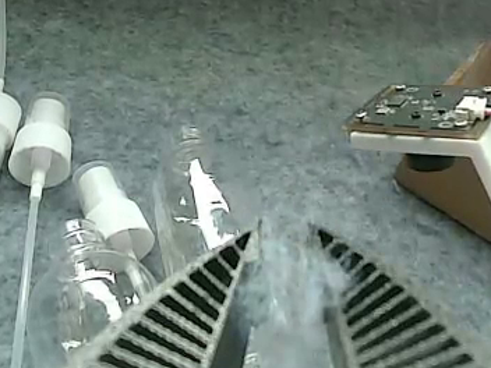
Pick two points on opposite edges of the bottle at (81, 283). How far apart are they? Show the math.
Actual size ~ 4.1 cm
Endpoints: (29, 336), (114, 251)
Size in pixels = sqrt((114 - 29)**2 + (336 - 251)**2) = 120 px
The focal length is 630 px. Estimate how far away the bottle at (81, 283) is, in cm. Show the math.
Distance from the camera = focal length * actual size / size in pixels = 630 * 4.1 / 120 = 21.5 cm
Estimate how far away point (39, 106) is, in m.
0.271
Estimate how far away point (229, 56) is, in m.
0.368
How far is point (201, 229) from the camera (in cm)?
26.6
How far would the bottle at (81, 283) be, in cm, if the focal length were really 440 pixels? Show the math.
Distance from the camera = focal length * actual size / size in pixels = 440 * 4.1 / 120 = 15.0 cm
